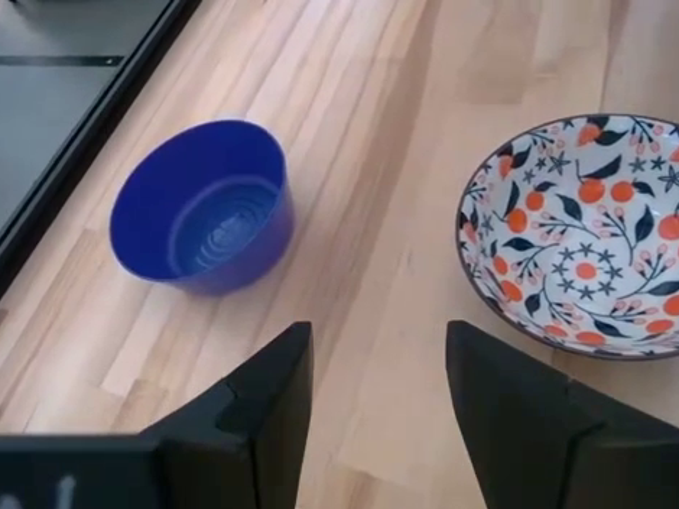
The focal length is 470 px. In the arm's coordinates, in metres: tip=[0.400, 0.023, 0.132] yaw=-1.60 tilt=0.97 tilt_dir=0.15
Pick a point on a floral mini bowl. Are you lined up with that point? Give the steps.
Floral mini bowl: pixel (620, 229)
Going straight down, the gripper lands at: (437, 465)
Offset right in the image ≈ 0.105 m
Offset up in the image ≈ 0.101 m
Image right, in the arm's axes = (cos(yaw), sin(yaw)) = (cos(-1.60), sin(-1.60)) = (-0.029, -1.000)
Image up, in the arm's axes = (-sin(yaw), cos(yaw)) = (1.000, -0.029)
Move = offset right × image right + offset up × image up = 0.105 × (-0.029, -1.000) + 0.101 × (1.000, -0.029) = (0.098, -0.108) m
New position = tip + move = (0.400, 0.023) + (0.098, -0.108) = (0.498, -0.085) m
Distance to move = √(0.098² + (-0.108)²) = 0.146 m
Lined up (within 0.02 m)? 0.146 ≥ 0.02, so no
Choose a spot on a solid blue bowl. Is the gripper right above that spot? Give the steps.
Solid blue bowl: pixel (202, 214)
Going straight down, the gripper lands at: (437, 465)
Offset right in the image ≈ -0.145 m
Offset up in the image ≈ 0.175 m
Image right, in the arm's axes = (cos(yaw), sin(yaw)) = (cos(-1.60), sin(-1.60)) = (-0.029, -1.000)
Image up, in the arm's axes = (-sin(yaw), cos(yaw)) = (1.000, -0.029)
Move = offset right × image right + offset up × image up = -0.145 × (-0.029, -1.000) + 0.175 × (1.000, -0.029) = (0.179, 0.140) m
New position = tip + move = (0.400, 0.023) + (0.179, 0.140) = (0.579, 0.163) m
Distance to move = √(0.179² + 0.140²) = 0.227 m
Lined up (within 0.02 m)? 0.227 ≥ 0.02, so no
